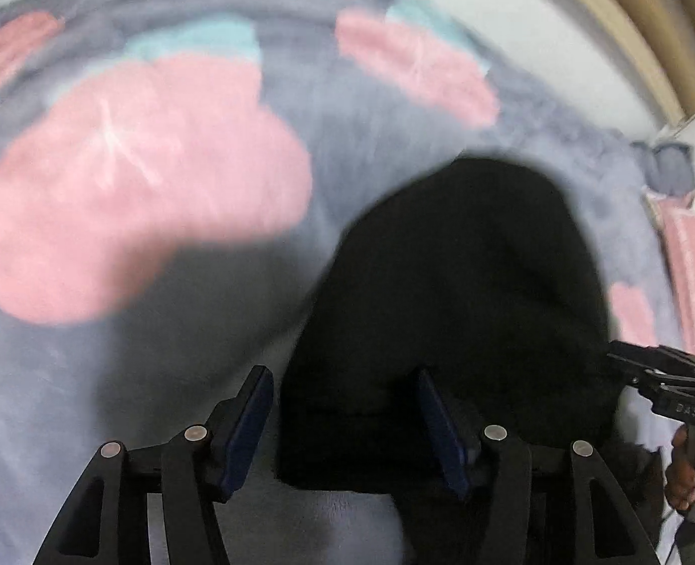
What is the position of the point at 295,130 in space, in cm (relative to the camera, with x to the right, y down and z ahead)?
(-2.7, -7.7, 14.3)

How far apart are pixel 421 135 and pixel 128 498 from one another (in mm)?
224

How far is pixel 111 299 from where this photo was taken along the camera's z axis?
0.086 m

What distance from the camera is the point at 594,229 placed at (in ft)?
0.852

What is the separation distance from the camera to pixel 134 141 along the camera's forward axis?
0.106 metres

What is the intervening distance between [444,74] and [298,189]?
212 mm

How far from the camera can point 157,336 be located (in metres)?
0.092

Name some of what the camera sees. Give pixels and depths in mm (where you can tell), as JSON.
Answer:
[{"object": "slatted wooden headboard", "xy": [655, 23]}, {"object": "grey bedspread", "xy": [354, 114], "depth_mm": 164}, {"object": "pink pillow", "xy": [690, 244]}]

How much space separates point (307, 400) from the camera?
4.12 inches

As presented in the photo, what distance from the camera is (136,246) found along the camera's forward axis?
3.77 inches

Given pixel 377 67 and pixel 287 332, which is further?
pixel 377 67

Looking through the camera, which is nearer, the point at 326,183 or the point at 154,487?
the point at 154,487

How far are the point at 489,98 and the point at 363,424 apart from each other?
1.035 feet

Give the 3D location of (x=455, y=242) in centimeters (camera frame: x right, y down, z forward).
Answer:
(4.7, -1.7, 12.9)

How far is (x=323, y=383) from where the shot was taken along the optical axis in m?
0.106

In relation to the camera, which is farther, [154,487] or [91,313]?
[91,313]

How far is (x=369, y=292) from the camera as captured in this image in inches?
4.62
